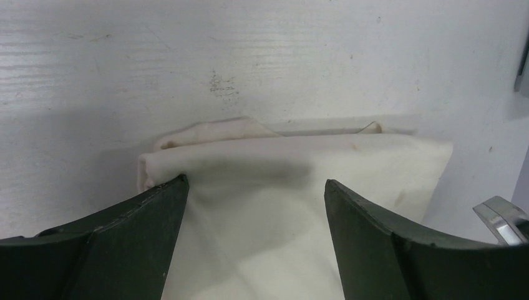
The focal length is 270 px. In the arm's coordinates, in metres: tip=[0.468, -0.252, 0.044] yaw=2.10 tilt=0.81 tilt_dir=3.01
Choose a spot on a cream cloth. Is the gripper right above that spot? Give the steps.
Cream cloth: at (254, 253)
Where the gripper would land: (236, 173)
Offset right in the image ≈ 0.017 m
Offset up in the image ≈ -0.069 m
Image right, in the arm's axes = (cos(yaw), sin(yaw)) = (cos(2.10), sin(2.10)) = (-0.505, 0.863)
Image up, in the arm's axes = (-sin(yaw), cos(yaw)) = (-0.863, -0.505)
Move = offset right · image right + offset up · image up = 0.017 · (-0.505, 0.863) + (-0.069) · (-0.863, -0.505) = (0.051, 0.050) m
New position = tip + move = (0.468, -0.252) + (0.051, 0.050) = (0.519, -0.202) m
Length of the move = √(0.051² + 0.050²) = 0.071 m
Lined up (within 0.02 m)? 0.071 ≥ 0.02, so no
